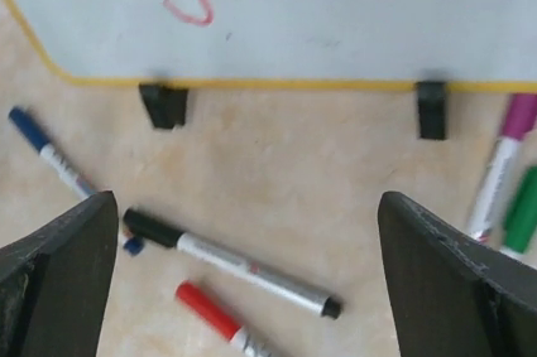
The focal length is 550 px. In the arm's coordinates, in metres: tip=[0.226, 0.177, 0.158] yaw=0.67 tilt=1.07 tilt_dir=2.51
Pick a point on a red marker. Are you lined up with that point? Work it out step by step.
Red marker: at (225, 324)
Spot straight below the gripper: (375, 205)
Error right in the image: about -0.085 m
Error up in the image: about -0.068 m
Image right, in the arm's axes = (cos(yaw), sin(yaw)) = (cos(0.67), sin(0.67)) = (0.784, 0.621)
Image up, in the arm's axes = (-sin(yaw), cos(yaw)) = (-0.621, 0.784)
Move = error right * image right + error up * image up = -0.085 * (0.784, 0.621) + (-0.068) * (-0.621, 0.784) = (-0.024, -0.106) m
Goal = tip + move = (0.226, 0.177) + (-0.024, -0.106) = (0.202, 0.071) m
Length of the move = sqrt((-0.024)^2 + (-0.106)^2) = 0.109 m
Lined up (within 0.02 m)? 0.109 >= 0.02, so no
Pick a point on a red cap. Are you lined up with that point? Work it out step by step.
Red cap: at (191, 297)
Spot straight below the gripper: (375, 205)
Error right in the image: about -0.106 m
Error up in the image: about -0.054 m
Image right, in the arm's axes = (cos(yaw), sin(yaw)) = (cos(0.67), sin(0.67)) = (0.784, 0.621)
Image up, in the arm's axes = (-sin(yaw), cos(yaw)) = (-0.621, 0.784)
Move = error right * image right + error up * image up = -0.106 * (0.784, 0.621) + (-0.054) * (-0.621, 0.784) = (-0.050, -0.108) m
Goal = tip + move = (0.226, 0.177) + (-0.050, -0.108) = (0.176, 0.069) m
Length of the move = sqrt((-0.050)^2 + (-0.108)^2) = 0.119 m
Lined up (within 0.02 m)? 0.119 >= 0.02, so no
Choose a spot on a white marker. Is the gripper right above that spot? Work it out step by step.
White marker: at (522, 111)
Spot straight below the gripper: (375, 205)
Error right in the image: about 0.071 m
Error up in the image: about 0.042 m
Image right, in the arm's axes = (cos(yaw), sin(yaw)) = (cos(0.67), sin(0.67)) = (0.784, 0.621)
Image up, in the arm's axes = (-sin(yaw), cos(yaw)) = (-0.621, 0.784)
Move = error right * image right + error up * image up = 0.071 * (0.784, 0.621) + 0.042 * (-0.621, 0.784) = (0.030, 0.077) m
Goal = tip + move = (0.226, 0.177) + (0.030, 0.077) = (0.256, 0.254) m
Length of the move = sqrt(0.030^2 + 0.077^2) = 0.083 m
Lined up (within 0.02 m)? 0.083 >= 0.02, so no
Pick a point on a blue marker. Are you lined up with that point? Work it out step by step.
Blue marker: at (20, 117)
Spot straight below the gripper: (375, 205)
Error right in the image: about -0.242 m
Error up in the image: about 0.058 m
Image right, in the arm's axes = (cos(yaw), sin(yaw)) = (cos(0.67), sin(0.67)) = (0.784, 0.621)
Image up, in the arm's axes = (-sin(yaw), cos(yaw)) = (-0.621, 0.784)
Move = error right * image right + error up * image up = -0.242 * (0.784, 0.621) + 0.058 * (-0.621, 0.784) = (-0.226, -0.105) m
Goal = tip + move = (0.226, 0.177) + (-0.226, -0.105) = (0.000, 0.072) m
Length of the move = sqrt((-0.226)^2 + (-0.105)^2) = 0.249 m
Lined up (within 0.02 m)? 0.249 >= 0.02, so no
